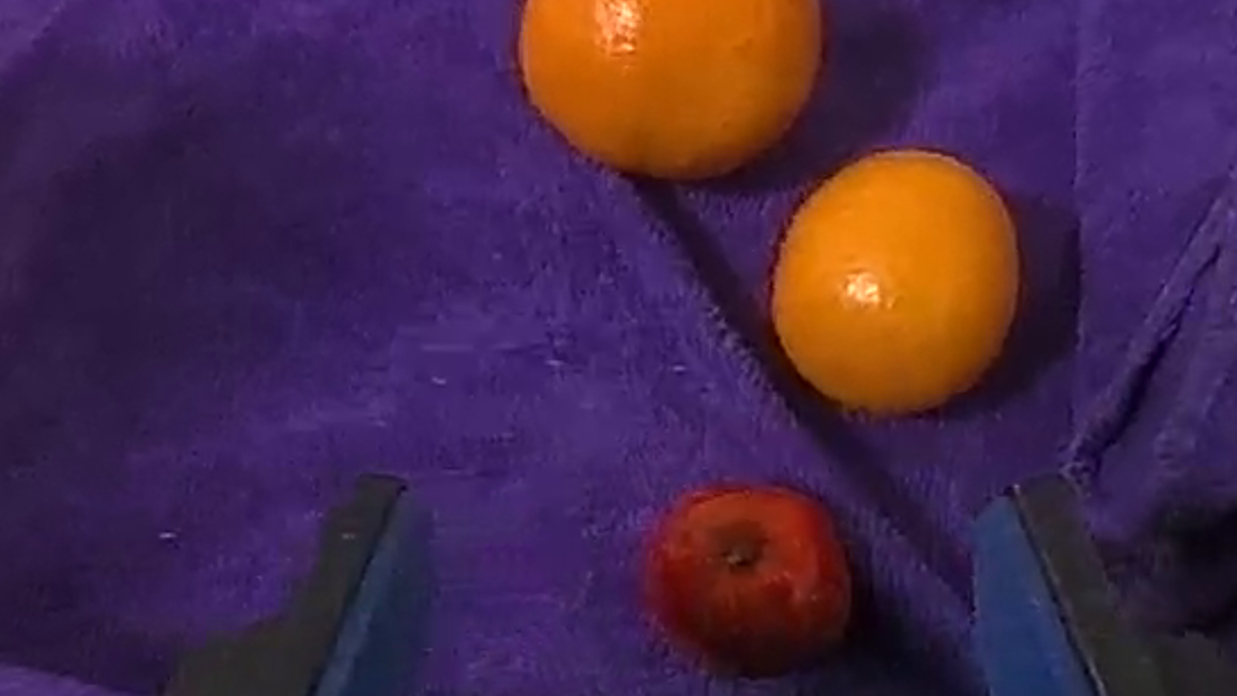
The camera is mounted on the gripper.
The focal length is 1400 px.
Where would you grab the purple towel at [318, 69], its right or left side, to pull it out toward the nearest side edge of the image?
Answer:
left
If the image were flipped top to bottom before planning, on which side, left or right, would the purple towel at [318, 69] appear?
Answer:
left
